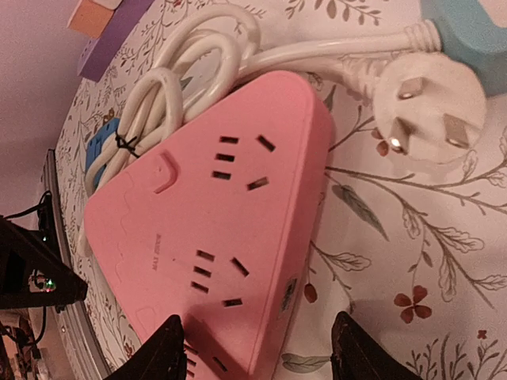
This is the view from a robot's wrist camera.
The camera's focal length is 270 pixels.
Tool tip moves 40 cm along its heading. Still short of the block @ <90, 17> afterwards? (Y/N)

N

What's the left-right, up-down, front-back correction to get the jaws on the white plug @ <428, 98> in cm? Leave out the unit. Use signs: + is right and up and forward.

(4.7, 8.4, 0.3)

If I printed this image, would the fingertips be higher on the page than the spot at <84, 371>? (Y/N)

Y

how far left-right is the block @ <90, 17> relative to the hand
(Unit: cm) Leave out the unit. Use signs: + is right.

-17.9

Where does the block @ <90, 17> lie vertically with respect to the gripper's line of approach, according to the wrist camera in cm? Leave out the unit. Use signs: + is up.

16.6

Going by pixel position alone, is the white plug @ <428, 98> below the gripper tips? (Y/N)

N

